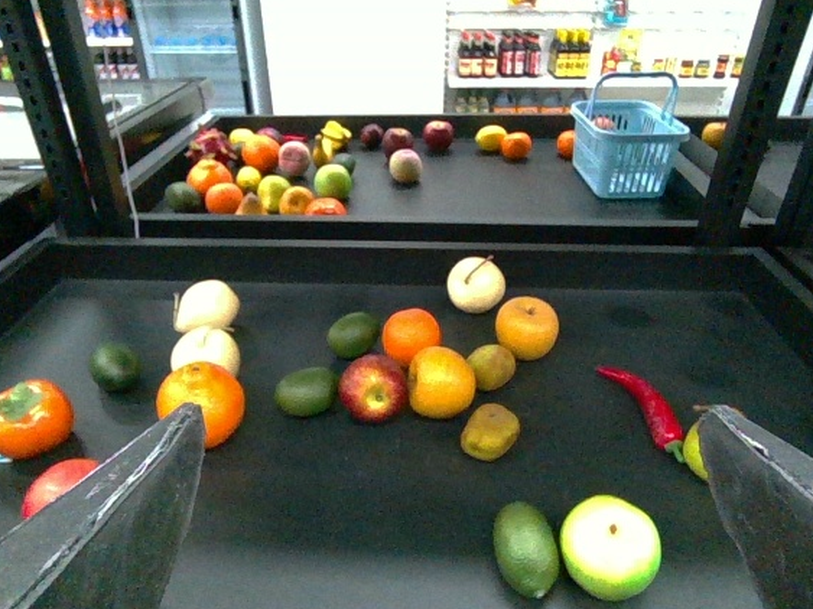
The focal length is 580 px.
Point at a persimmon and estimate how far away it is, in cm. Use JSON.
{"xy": [25, 417], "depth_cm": 62.1}
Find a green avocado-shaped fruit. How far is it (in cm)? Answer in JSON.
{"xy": [526, 547], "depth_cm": 50.3}
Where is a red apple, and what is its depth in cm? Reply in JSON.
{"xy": [373, 387], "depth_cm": 66.7}
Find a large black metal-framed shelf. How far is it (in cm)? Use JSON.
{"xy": [373, 523], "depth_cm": 57.6}
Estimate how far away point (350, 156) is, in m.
1.57
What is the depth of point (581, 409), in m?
0.72
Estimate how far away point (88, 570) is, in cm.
6.8
